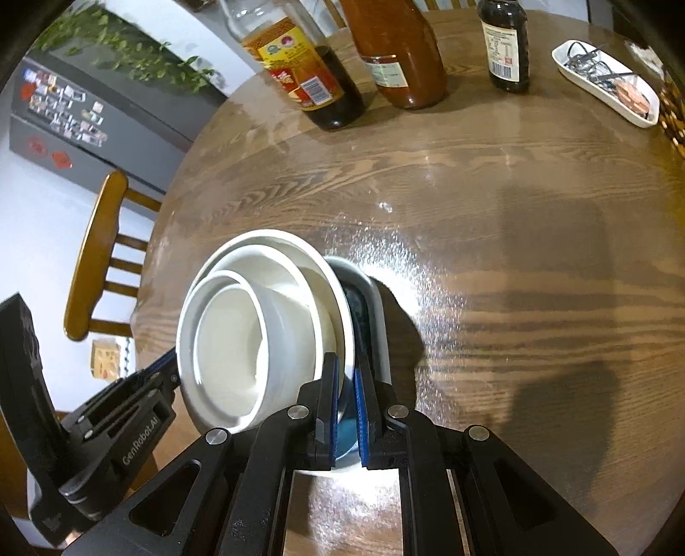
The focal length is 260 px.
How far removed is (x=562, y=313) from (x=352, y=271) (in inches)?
5.65

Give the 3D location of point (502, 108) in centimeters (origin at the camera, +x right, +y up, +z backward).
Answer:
(15.1, 17.2, -16.7)

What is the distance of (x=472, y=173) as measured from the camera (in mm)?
171

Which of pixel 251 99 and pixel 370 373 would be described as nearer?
pixel 370 373

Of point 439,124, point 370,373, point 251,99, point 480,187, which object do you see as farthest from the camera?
point 251,99

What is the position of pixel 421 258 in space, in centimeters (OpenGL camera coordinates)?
(5.6, 2.4, -17.6)

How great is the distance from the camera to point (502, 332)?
0.140 meters

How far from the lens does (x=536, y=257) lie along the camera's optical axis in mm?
138

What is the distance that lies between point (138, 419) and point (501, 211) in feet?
0.807

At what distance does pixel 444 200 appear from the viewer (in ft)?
0.581

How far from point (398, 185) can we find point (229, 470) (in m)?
0.211

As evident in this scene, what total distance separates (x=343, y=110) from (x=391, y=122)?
1.99 inches

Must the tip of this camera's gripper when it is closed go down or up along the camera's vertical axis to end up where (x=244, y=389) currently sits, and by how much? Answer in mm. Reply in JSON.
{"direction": "down", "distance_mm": 26}

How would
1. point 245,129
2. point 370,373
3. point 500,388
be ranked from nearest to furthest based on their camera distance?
point 370,373 → point 500,388 → point 245,129

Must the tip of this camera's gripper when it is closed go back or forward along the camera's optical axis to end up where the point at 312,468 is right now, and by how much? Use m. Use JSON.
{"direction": "back", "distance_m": 0.062}

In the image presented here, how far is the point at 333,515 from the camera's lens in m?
0.154

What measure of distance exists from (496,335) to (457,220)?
0.277 feet

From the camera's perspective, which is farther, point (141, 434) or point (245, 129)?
point (245, 129)

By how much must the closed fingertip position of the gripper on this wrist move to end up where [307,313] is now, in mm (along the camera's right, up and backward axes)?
(-18, 26, -3)

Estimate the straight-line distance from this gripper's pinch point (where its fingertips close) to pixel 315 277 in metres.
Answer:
0.047

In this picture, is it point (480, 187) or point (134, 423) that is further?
point (480, 187)

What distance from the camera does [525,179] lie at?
0.150 metres

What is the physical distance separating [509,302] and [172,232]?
0.460 m

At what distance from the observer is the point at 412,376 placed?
16.0cm

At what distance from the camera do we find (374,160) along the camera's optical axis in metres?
0.214

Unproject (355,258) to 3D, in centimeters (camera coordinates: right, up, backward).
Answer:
(1.2, 2.6, -19.9)

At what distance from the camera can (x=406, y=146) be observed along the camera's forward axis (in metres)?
0.203
